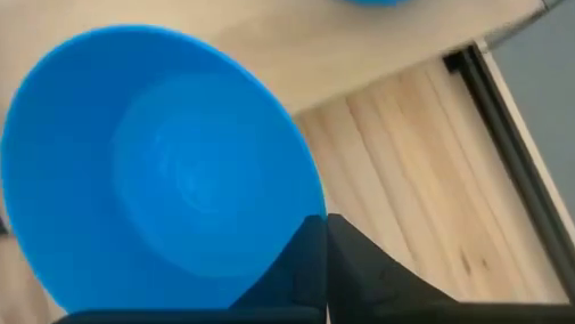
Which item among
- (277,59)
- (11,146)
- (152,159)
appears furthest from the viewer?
(277,59)

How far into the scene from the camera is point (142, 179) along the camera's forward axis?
0.152 m

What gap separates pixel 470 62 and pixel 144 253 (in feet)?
1.252

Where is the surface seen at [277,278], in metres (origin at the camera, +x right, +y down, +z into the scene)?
(-0.002, 0.021, 0.067)

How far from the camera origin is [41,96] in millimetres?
123

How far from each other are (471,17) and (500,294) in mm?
288

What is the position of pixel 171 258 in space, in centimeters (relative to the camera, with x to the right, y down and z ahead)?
(-4.9, 4.1, 15.5)

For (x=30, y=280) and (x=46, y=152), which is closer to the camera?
(x=46, y=152)

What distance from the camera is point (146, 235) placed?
0.155 meters

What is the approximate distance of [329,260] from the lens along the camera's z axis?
0.083 m

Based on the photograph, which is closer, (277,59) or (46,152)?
(46,152)

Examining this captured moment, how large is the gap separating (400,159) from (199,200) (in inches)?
11.71

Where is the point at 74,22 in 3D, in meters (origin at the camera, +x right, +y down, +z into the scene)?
(-0.161, -0.106, 0.280)

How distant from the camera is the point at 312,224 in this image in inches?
3.76

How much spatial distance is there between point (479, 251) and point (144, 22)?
389 millimetres

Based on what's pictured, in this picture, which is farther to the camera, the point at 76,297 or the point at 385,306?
the point at 76,297

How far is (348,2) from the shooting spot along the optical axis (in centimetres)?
27.8

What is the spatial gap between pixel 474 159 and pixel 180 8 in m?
0.328

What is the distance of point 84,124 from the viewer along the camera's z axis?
0.137 meters

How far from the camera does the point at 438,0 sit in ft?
0.881

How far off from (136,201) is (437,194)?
0.332m

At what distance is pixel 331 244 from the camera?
0.086 metres

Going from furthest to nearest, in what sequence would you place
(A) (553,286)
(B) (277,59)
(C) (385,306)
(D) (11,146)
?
(A) (553,286), (B) (277,59), (D) (11,146), (C) (385,306)
